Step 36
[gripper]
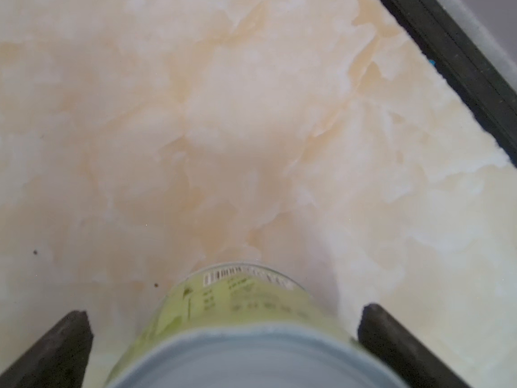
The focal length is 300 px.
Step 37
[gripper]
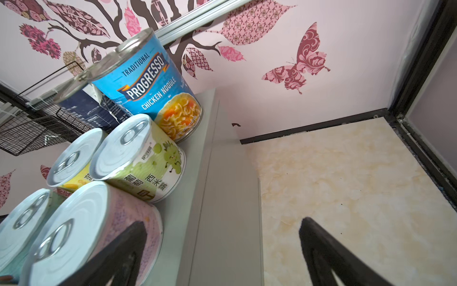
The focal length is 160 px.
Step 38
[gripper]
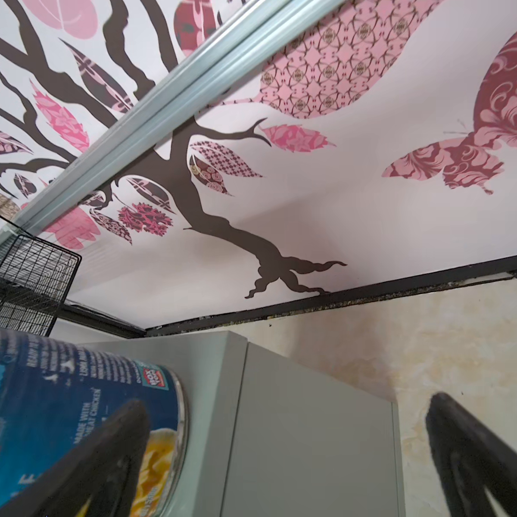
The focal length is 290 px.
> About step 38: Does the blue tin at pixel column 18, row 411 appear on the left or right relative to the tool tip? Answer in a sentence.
The blue tin at pixel column 18, row 411 is positioned to the gripper's left.
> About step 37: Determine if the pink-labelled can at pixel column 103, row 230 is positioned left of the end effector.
yes
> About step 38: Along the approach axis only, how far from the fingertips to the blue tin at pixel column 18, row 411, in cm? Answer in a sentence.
Ignoring sideways offset, the blue tin at pixel column 18, row 411 is ahead of the fingertips along the approach axis by 0.8 centimetres.
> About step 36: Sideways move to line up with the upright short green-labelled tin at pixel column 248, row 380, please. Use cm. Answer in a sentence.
To be in line with the upright short green-labelled tin at pixel column 248, row 380, the fingertips should slide 0.5 centimetres right.
